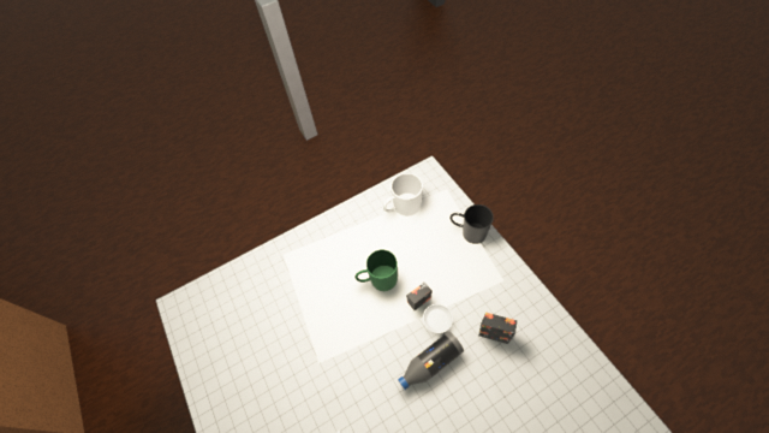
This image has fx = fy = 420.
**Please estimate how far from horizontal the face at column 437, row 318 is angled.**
approx. 0°

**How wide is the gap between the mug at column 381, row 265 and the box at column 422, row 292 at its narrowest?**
approx. 2.0in

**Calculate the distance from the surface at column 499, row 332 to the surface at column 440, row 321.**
approx. 6.2in

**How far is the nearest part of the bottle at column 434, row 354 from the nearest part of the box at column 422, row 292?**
approx. 3.9in

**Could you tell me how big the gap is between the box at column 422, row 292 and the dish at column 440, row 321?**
approx. 0.7in

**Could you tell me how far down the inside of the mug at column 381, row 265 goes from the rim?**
approx. 3.7in

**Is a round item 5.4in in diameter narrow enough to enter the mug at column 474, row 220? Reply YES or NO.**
NO

